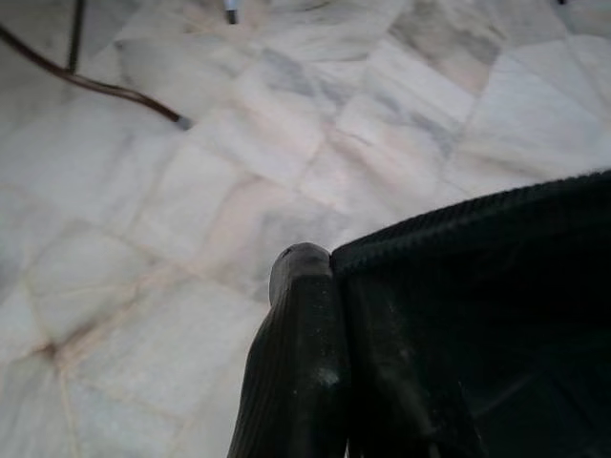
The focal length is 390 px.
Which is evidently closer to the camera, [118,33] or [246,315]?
[246,315]

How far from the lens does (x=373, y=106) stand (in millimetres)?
886

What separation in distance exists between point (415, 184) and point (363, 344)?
799 millimetres

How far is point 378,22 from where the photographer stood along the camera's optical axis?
100.0cm

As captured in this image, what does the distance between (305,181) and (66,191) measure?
1.547 ft

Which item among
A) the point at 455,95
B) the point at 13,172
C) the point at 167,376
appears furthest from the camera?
the point at 455,95

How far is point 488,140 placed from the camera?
0.88 meters

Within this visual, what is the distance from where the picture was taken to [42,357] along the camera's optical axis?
60.9cm

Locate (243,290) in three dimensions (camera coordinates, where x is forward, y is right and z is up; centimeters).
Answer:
(68.2, -11.5, -10.7)

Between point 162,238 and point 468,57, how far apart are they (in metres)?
0.86

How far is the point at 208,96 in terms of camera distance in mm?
836

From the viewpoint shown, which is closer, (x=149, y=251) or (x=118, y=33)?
(x=149, y=251)

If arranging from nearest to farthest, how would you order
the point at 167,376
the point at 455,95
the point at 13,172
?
the point at 167,376, the point at 13,172, the point at 455,95

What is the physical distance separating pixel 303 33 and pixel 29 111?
63.7 cm

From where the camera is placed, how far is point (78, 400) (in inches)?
23.21

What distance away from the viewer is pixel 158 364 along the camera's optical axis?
620 mm

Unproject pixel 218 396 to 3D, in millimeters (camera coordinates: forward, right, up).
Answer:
(613, -145, -265)

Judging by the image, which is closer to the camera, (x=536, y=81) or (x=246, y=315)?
(x=246, y=315)

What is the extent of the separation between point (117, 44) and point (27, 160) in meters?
0.32

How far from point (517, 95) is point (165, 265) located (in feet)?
2.97

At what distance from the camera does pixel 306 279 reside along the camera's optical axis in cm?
6.7

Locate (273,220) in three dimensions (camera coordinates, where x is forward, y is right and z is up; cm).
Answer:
(74.5, -6.9, 1.8)

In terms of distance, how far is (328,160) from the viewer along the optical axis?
81.7 centimetres
